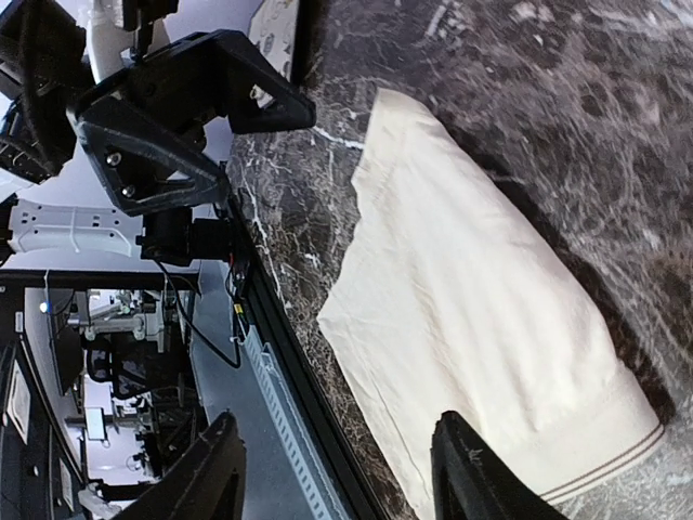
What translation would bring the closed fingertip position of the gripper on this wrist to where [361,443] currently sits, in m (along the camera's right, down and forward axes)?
(0.019, 0.095, 0.179)

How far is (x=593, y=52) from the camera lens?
125 millimetres

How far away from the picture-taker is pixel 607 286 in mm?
127

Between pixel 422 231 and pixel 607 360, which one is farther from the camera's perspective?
pixel 422 231

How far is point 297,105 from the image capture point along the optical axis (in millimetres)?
170

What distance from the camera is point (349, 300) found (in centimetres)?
28.2

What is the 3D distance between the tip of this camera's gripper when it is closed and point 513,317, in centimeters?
10.9

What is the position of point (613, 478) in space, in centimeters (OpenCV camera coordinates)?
(12.1, 9.5, 11.1)

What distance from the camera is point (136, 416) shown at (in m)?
2.993

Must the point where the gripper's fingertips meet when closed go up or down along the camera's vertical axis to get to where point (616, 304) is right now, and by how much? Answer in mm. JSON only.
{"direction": "up", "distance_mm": 33}

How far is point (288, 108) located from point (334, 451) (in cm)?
28.3

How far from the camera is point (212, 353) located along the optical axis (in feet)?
2.288

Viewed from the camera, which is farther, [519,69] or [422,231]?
[422,231]

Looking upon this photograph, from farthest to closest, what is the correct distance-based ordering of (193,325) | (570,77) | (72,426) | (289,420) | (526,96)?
(72,426) > (193,325) > (289,420) > (526,96) > (570,77)

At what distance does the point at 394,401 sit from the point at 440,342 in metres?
0.066

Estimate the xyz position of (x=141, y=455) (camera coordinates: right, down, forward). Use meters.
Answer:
(-1.697, 1.696, 2.613)

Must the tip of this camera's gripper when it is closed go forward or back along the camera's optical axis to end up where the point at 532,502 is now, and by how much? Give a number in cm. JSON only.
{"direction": "back", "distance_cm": 3.8}

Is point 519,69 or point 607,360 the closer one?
point 607,360

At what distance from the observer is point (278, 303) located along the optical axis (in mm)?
415

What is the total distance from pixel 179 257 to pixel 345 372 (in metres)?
0.324

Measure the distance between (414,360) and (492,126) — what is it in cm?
14.6

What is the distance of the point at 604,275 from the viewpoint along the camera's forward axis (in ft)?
0.423

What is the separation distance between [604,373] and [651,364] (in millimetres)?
23

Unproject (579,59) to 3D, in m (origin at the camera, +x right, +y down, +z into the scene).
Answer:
(0.115, -0.095, 0.132)

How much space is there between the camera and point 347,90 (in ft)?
1.001

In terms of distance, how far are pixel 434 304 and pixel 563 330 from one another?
0.273ft

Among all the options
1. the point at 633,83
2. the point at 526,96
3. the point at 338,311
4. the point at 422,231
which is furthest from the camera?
the point at 338,311
